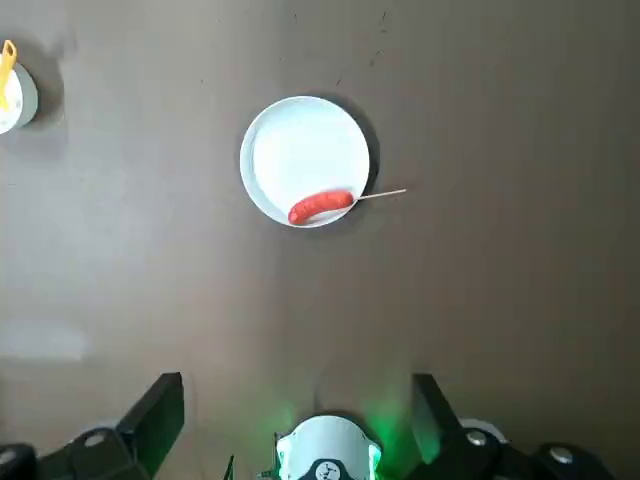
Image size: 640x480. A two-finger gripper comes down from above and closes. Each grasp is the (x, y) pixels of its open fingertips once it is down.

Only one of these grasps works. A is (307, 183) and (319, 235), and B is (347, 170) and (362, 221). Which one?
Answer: A

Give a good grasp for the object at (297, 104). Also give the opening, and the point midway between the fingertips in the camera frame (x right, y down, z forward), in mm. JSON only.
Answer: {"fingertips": [[311, 186], [349, 214]], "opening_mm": 71, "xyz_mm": [13, -61, 573]}

